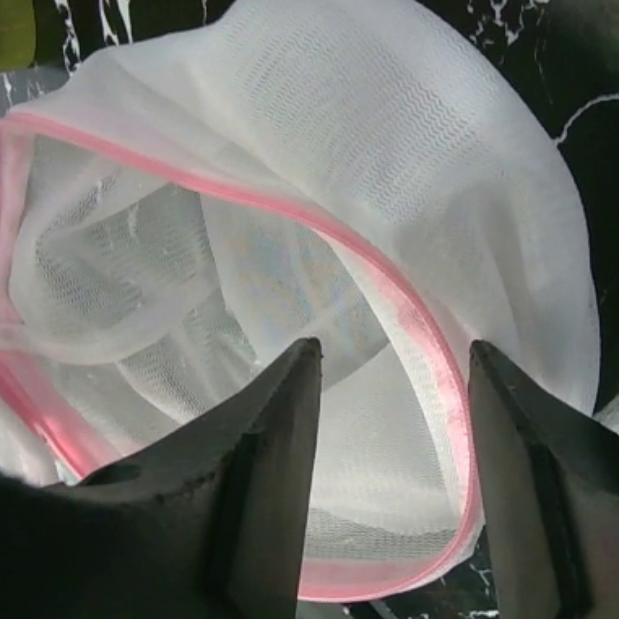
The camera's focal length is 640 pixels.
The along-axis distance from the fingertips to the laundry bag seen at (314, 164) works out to 4 cm.
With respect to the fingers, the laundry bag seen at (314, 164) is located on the left.
